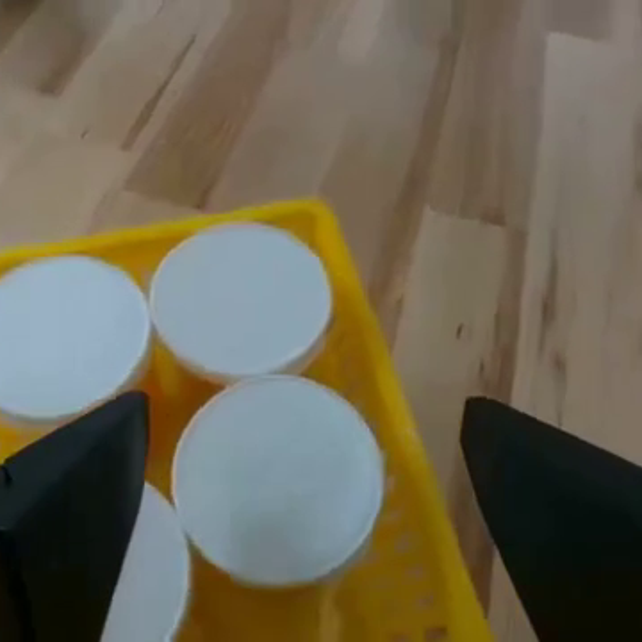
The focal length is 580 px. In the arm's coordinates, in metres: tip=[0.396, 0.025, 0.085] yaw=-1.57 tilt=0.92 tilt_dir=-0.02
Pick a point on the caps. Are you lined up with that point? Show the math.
Caps: pixel (295, 428)
Going straight down, the gripper lands at: (309, 452)
Offset right in the image ≈ -0.003 m
Offset up in the image ≈ 0.005 m
Image right, in the arm's axes = (cos(yaw), sin(yaw)) = (cos(-1.57), sin(-1.57)) = (0.001, -1.000)
Image up, in the arm's axes = (-sin(yaw), cos(yaw)) = (1.000, 0.001)
Move = offset right · image right + offset up · image up = -0.003 · (0.001, -1.000) + 0.005 · (1.000, 0.001) = (0.005, 0.003) m
Target = tip + move = (0.396, 0.025) + (0.005, 0.003) = (0.401, 0.028) m
Length of the move = √(0.005² + 0.003²) = 0.006 m
Lined up (within 0.02 m)? 0.006 < 0.02, so yes
